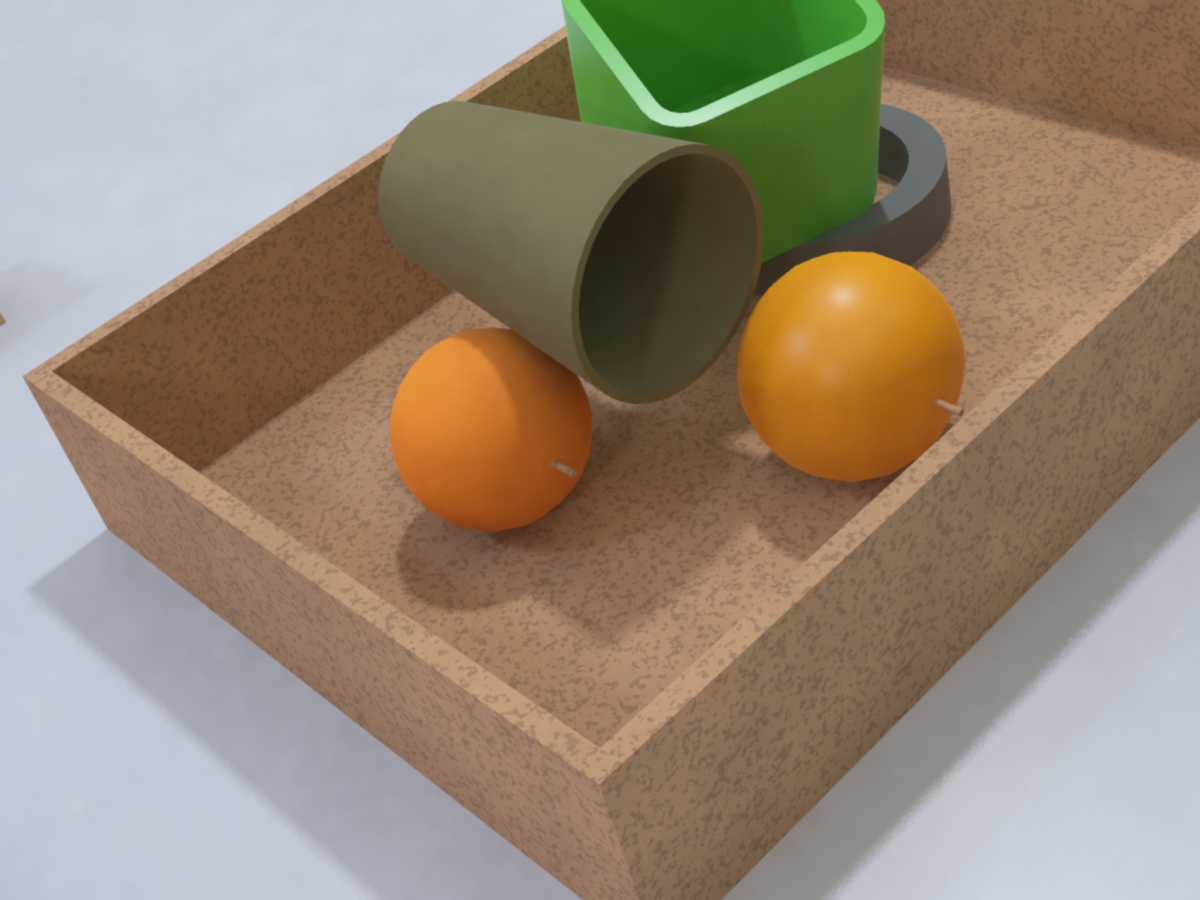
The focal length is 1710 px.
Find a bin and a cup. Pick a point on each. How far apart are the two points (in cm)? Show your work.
Bin: at (765, 124), depth ≈ 57.6 cm
Cup: at (542, 219), depth ≈ 51.8 cm
Gap across the image ≈ 8.4 cm
Depth gap = 57.6 - 51.8 = 5.8 cm
Distance = √(gap across the image² + depth gap²) = √(8.4² + 5.8²) = 10.2 cm
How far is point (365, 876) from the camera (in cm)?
49.5
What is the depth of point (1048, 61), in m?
0.701
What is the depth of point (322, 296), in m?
0.667
